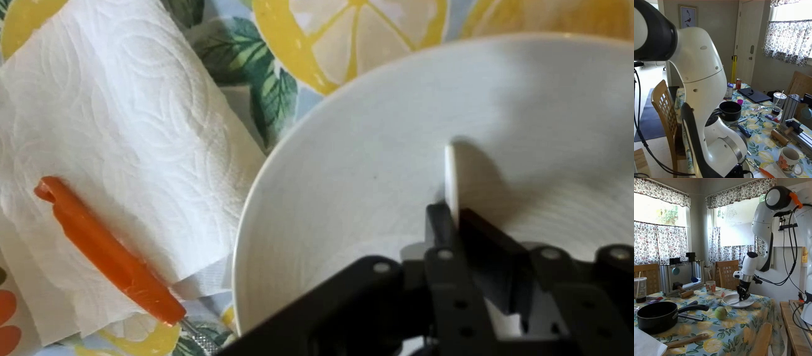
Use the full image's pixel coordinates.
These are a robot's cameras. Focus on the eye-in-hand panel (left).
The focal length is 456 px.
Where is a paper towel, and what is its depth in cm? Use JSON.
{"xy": [117, 113], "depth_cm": 21.2}
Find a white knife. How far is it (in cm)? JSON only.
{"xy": [450, 179], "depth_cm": 16.5}
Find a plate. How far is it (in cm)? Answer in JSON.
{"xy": [335, 151], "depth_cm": 16.8}
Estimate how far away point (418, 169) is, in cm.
17.4
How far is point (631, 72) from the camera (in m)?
0.125
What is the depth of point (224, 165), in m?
0.195
